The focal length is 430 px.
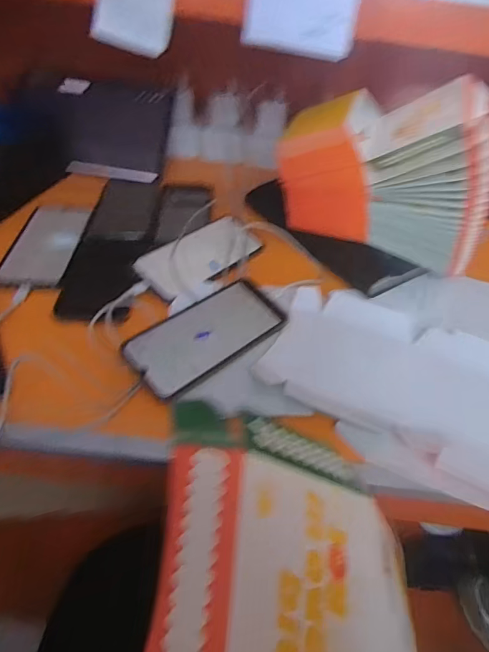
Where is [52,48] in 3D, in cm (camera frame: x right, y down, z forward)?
(-29.0, -42.3, 65.3)

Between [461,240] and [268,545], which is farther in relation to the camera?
[461,240]

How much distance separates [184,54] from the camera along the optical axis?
0.663 meters

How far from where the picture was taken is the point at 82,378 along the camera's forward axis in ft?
1.595

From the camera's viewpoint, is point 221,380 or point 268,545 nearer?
point 268,545

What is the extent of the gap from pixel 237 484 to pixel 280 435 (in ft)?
0.155

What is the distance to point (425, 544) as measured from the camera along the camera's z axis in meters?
0.928

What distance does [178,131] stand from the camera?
0.714m

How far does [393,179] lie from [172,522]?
0.441m

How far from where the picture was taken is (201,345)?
0.438 m

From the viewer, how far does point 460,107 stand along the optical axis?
1.378 ft

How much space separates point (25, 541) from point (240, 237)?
964 millimetres

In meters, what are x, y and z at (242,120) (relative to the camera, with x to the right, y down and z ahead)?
(-0.003, -0.352, 0.721)

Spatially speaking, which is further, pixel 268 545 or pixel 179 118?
pixel 179 118

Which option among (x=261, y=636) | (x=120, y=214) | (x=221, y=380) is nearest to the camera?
(x=261, y=636)

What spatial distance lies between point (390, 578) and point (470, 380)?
0.241 m

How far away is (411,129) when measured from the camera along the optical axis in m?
0.452

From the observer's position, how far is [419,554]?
3.007 ft

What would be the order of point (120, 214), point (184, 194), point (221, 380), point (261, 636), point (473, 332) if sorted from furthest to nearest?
point (184, 194)
point (120, 214)
point (473, 332)
point (221, 380)
point (261, 636)

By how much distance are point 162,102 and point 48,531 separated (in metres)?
1.012

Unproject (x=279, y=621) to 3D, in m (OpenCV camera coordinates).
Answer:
(0.015, 0.120, 0.185)

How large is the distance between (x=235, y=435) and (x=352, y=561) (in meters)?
0.094

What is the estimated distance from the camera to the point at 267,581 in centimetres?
18.8
